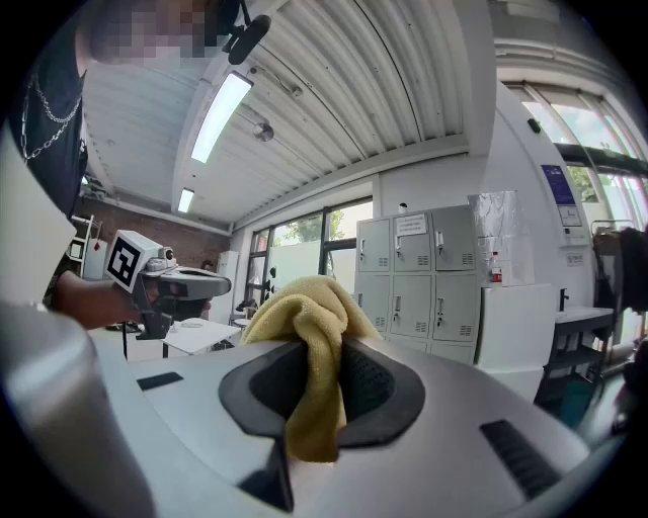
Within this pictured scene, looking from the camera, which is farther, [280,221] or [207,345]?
[280,221]

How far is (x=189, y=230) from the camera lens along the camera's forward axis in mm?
3633

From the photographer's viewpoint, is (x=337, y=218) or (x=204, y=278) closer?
(x=204, y=278)

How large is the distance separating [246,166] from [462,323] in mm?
3103

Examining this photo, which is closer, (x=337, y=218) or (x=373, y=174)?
(x=373, y=174)

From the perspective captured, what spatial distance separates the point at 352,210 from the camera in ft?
7.81

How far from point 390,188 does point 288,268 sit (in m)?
2.36

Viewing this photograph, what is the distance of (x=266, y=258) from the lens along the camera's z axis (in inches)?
140.18

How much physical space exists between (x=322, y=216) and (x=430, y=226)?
1984mm

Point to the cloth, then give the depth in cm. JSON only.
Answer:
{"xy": [303, 314], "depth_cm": 8.9}

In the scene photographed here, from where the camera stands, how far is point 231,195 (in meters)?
2.90

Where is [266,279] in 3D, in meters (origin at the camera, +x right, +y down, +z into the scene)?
(-1.408, 0.537, 3.491)

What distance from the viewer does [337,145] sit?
1.66 m

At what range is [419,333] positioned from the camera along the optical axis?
2.885 feet

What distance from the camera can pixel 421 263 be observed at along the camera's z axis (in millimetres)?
968

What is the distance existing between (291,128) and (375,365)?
2.10 metres

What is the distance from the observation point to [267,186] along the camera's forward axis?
2.63m

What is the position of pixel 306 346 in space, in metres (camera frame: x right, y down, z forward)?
(-0.013, 0.058, 0.090)
